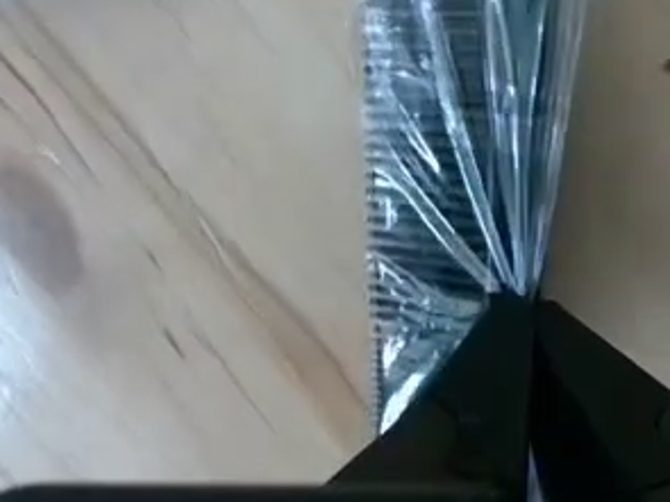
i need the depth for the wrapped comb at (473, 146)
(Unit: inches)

3.6

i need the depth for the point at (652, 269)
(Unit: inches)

3.6

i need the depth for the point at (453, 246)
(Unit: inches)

3.8

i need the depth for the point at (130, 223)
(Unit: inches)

4.5

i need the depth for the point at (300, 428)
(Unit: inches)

4.7

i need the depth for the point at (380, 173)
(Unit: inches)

3.9

